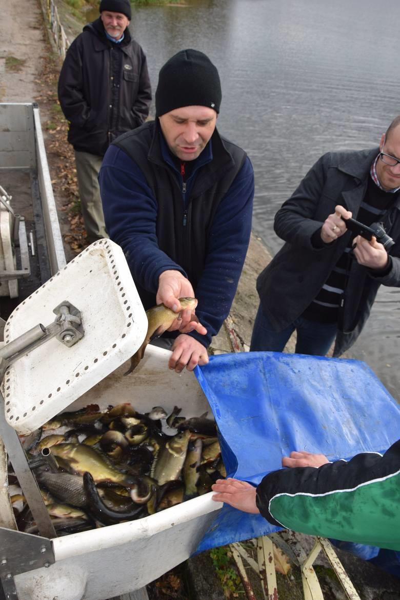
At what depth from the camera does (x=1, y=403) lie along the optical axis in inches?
72.2

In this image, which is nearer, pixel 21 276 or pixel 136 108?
pixel 21 276

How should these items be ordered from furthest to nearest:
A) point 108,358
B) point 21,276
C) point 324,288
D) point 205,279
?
point 21,276 → point 324,288 → point 205,279 → point 108,358

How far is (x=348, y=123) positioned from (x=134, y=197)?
14147 millimetres

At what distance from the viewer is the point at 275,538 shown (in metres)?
2.65

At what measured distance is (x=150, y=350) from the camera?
255cm

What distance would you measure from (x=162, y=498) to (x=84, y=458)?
1.61 ft

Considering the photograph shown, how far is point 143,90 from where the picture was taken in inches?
195

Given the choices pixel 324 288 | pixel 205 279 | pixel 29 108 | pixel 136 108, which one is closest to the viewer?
pixel 205 279

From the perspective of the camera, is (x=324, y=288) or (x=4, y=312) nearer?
(x=324, y=288)

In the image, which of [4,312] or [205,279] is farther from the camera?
[4,312]

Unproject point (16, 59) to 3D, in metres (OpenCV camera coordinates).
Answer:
(-5.57, -7.30, 13.16)

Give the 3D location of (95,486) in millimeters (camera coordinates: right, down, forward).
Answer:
(-564, 1005, 2326)

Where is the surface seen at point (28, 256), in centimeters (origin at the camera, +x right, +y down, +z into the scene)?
(-170, -43, 428)

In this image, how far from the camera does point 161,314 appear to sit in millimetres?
2074

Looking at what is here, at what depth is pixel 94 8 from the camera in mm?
24453

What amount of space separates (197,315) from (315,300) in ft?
3.89

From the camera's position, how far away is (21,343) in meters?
1.77

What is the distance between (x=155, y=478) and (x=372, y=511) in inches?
53.5

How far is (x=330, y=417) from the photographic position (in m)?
2.45

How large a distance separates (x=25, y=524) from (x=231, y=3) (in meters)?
37.1

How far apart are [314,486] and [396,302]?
6.83 meters

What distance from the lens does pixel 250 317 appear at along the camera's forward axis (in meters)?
6.20
